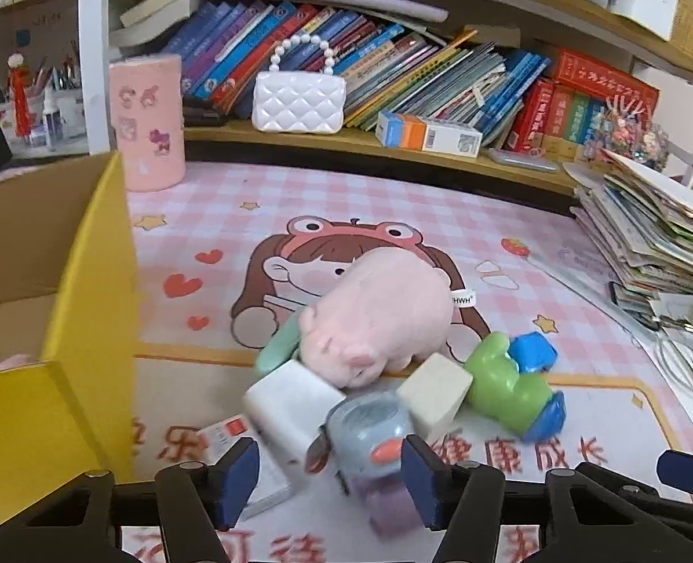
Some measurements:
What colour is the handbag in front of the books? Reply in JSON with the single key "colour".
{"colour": "white"}
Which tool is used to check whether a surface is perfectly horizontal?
A spirit level
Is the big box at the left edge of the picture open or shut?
Open
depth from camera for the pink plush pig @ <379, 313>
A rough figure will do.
10 inches.
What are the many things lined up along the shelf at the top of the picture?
Books
